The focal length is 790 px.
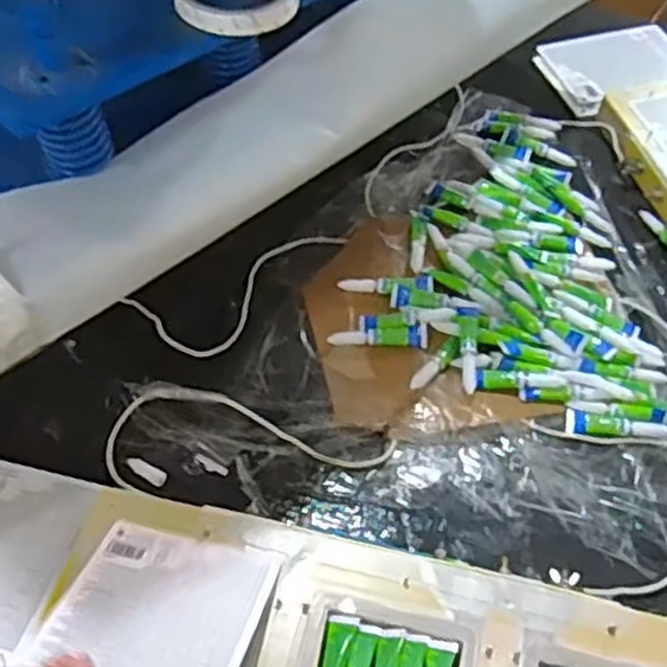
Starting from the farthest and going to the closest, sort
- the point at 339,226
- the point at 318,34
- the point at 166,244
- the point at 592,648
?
the point at 339,226, the point at 318,34, the point at 166,244, the point at 592,648

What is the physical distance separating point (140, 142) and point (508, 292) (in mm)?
328

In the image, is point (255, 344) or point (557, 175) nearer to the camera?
point (255, 344)

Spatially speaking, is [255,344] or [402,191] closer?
[255,344]

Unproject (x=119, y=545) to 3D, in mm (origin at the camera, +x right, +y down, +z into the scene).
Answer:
(-138, 136, 521)

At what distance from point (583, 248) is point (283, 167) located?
1.033 feet

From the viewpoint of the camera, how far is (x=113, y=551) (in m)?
0.517

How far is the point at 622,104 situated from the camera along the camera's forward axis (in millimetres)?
830

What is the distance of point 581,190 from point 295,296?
1.066ft

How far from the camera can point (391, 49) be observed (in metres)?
0.613

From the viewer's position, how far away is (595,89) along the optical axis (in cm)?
89.1

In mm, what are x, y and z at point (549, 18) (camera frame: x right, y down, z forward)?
(215, -315, 771)

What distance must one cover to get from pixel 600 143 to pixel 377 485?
1.535ft

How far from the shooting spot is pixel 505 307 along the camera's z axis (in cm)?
67.4

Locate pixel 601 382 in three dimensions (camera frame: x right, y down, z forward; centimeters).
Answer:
(22.0, 4.0, 64.5)

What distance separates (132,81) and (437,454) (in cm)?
35.5

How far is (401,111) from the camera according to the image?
2.180ft

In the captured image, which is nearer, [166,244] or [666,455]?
[166,244]

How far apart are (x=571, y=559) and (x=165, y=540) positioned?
0.952 feet

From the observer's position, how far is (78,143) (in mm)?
536

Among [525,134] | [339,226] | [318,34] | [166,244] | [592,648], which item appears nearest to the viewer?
[592,648]

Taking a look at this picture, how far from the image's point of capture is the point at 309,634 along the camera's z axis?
503 millimetres

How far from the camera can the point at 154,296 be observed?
2.233ft
